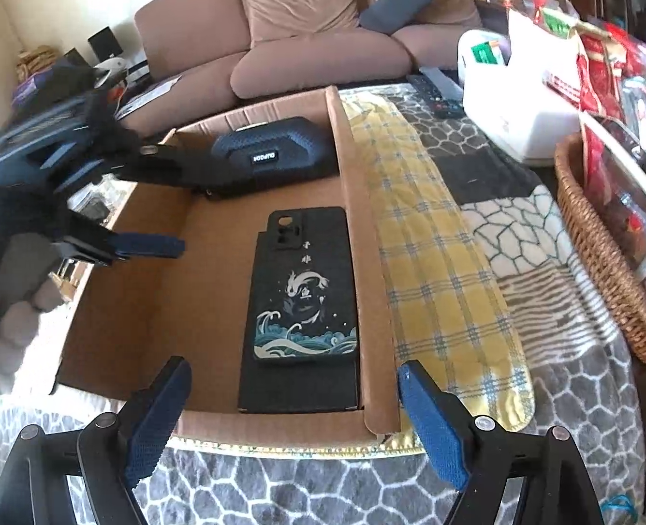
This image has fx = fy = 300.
Q: Is the camera more than 3 in away from the spot at pixel <519, 372>? Answer yes or no.
A: yes
Q: Give me the depth of the spot at pixel <440, 355>. Round it.
A: around 8 in
Q: What's the distance to the spot at pixel <266, 79> from the camera position? Round it.
A: around 34 in
Q: what is distance of the spot at pixel <320, 45> to the camera
Round it.
A: around 34 in
Q: Pick the farther one: the spot at pixel <375, 382> or the spot at pixel <426, 429>.
A: the spot at pixel <375, 382>
Q: What distance separates the spot at pixel <128, 117> from the spot at pixel <375, 382>? Round it.
A: around 50 in
Q: how far away is the spot at pixel <128, 117> from the camera in this shot
Round it.
A: around 35 in
Q: Using depth, how far is the spot at pixel <266, 79> from the spot at pixel <320, 45>? Round it.
A: around 10 in
